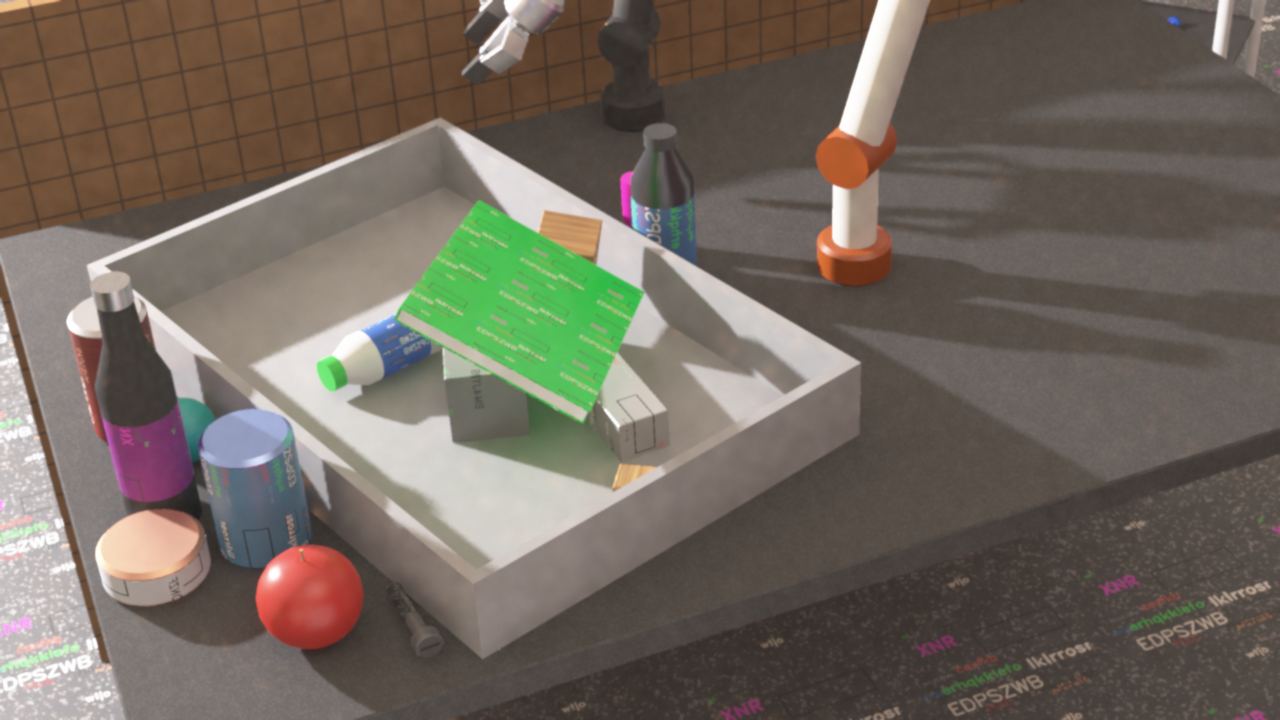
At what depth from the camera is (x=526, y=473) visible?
1.665 m

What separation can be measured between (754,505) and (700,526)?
0.052 meters

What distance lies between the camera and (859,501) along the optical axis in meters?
1.620

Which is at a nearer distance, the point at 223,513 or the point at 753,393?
the point at 223,513

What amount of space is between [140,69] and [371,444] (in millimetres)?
586

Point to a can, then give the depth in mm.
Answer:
[153, 557], 1548 mm

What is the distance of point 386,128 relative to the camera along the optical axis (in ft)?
7.227

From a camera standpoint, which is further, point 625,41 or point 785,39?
point 785,39

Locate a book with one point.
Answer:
[523,310]

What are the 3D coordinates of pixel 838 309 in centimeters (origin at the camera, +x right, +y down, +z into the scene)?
(18.5, -4.7, 184.9)

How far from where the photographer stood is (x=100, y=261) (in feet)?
6.016

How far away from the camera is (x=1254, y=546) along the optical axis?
2521 millimetres

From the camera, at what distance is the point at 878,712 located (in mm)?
2315

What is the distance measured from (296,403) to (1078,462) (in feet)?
2.228

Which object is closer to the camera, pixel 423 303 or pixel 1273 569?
pixel 423 303

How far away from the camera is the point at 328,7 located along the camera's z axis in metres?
2.100

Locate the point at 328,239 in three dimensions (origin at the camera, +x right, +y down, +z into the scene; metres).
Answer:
(-0.311, -0.120, 1.986)

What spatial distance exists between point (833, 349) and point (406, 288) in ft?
1.503

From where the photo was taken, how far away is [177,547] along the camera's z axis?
155.7 centimetres
